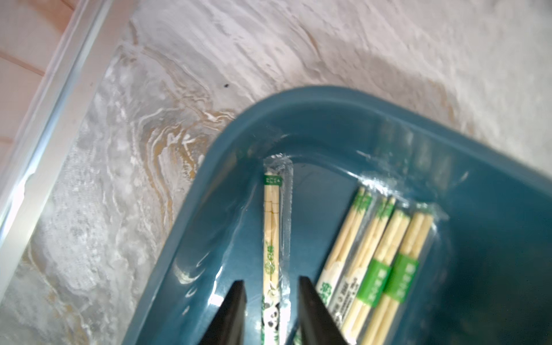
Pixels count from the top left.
(1) what depth is point (124, 72) at
A. 14.0 centimetres B. 64.1 centimetres C. 29.9 centimetres D. 6.5 centimetres
Solution: A.
(2) Let me know the depth of point (349, 200).
A. 3.8 centimetres B. 13.1 centimetres C. 24.2 centimetres D. 7.1 centimetres
Solution: B.
(3) How far away does point (139, 149) sit from the point where this was shot?
A. 6.4 centimetres B. 13.9 centimetres
Solution: B.
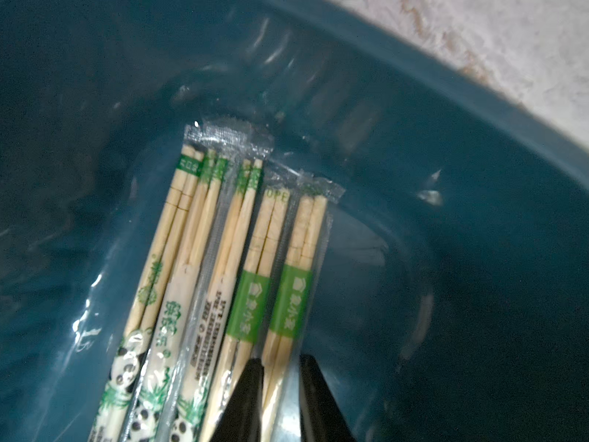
(4) what depth is point (395, 285) at
A. 31.9 centimetres B. 18.6 centimetres C. 10.9 centimetres
Solution: C.
(5) Let me know the depth of point (316, 418).
A. 25.2 centimetres B. 9.9 centimetres C. 6.2 centimetres D. 15.8 centimetres
Solution: C.
(6) How far away does point (428, 46) sit from the point where this was shot?
A. 11.2 centimetres B. 15.7 centimetres C. 22.0 centimetres D. 30.9 centimetres
Solution: A.
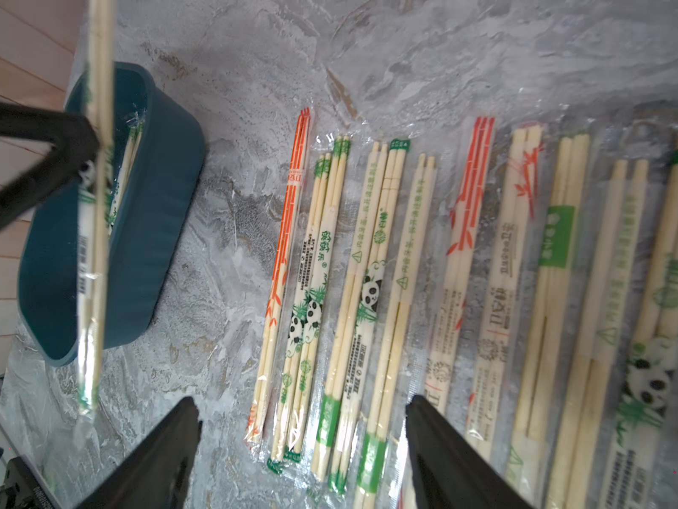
(7) what depth is point (164, 80) at
A. 30.2 centimetres B. 19.1 centimetres
Solution: A.
(8) Let me know the depth of point (268, 470).
A. 8.9 centimetres B. 19.4 centimetres C. 42.2 centimetres
Solution: B.
(9) How far away does point (488, 384) sit from the point where this was shot?
A. 25.2 centimetres B. 42.7 centimetres C. 14.9 centimetres D. 8.8 centimetres
Solution: C.
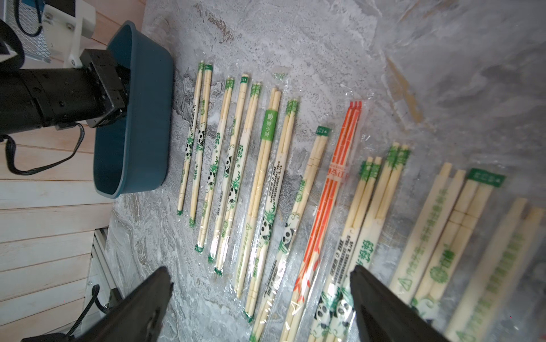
(10) what depth is point (387, 318) at
A. 3.3 centimetres B. 7.4 centimetres
Solution: B.
(11) Let me know the depth of point (307, 193).
A. 28.5 centimetres B. 16.0 centimetres C. 9.0 centimetres D. 50.8 centimetres
Solution: B.
(12) How far away does point (80, 306) sit from the point where this was shot?
A. 116.9 centimetres B. 235.2 centimetres C. 58.1 centimetres D. 473.3 centimetres
Solution: C.
